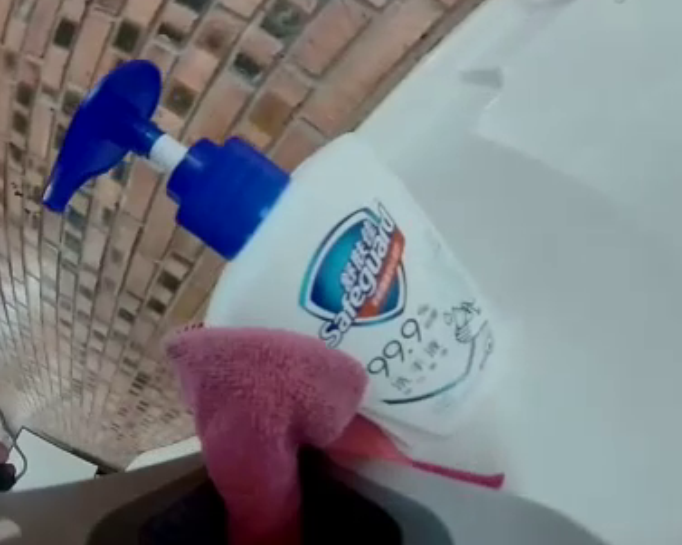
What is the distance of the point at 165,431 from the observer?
103.1 cm

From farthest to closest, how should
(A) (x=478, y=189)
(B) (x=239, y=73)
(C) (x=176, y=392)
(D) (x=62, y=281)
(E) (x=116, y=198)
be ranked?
(C) (x=176, y=392), (D) (x=62, y=281), (E) (x=116, y=198), (B) (x=239, y=73), (A) (x=478, y=189)

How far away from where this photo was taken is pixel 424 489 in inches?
2.47

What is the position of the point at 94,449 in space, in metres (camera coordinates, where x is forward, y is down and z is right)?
(1.513, 1.624, -2.218)

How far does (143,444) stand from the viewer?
1215 millimetres

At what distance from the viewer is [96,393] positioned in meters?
0.830

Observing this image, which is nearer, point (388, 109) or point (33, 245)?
point (388, 109)

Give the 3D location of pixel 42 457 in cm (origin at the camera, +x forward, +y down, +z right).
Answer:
(132.2, 187.1, -301.6)

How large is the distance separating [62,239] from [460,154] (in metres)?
0.744

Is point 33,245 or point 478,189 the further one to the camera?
point 33,245

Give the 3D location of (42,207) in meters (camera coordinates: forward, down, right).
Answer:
(0.365, -0.173, -0.616)

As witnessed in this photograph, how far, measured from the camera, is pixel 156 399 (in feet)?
2.698

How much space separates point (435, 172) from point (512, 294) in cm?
15.5

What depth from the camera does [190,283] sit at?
1.696 feet

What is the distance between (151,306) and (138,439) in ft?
4.356

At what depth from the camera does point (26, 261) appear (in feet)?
1.400

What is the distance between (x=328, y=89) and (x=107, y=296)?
0.659 meters

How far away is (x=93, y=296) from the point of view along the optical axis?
51.4 centimetres

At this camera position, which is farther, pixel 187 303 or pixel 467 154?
pixel 187 303

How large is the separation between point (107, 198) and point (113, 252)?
0.130 m

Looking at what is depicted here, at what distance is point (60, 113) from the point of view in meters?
0.285

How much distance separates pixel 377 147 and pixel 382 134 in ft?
0.060

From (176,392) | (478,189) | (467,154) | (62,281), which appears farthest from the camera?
(176,392)
